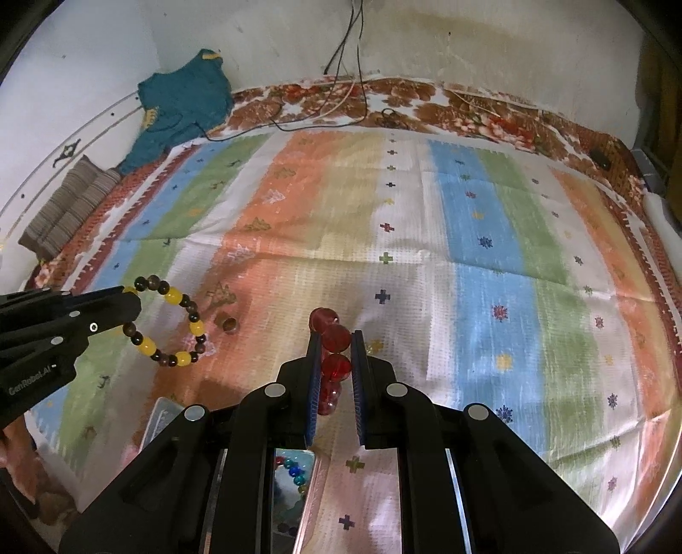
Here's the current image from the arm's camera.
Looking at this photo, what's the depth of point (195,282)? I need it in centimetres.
I'd say 31.0 cm.
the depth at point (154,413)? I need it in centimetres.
Depth: 15.3 cm.
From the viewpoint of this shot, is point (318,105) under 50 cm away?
no
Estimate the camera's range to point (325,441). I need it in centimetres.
It's 19.7 cm away.
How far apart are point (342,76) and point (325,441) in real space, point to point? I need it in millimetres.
About 1014 mm, straight-line.
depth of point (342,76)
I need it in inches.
The depth is 28.8 in.
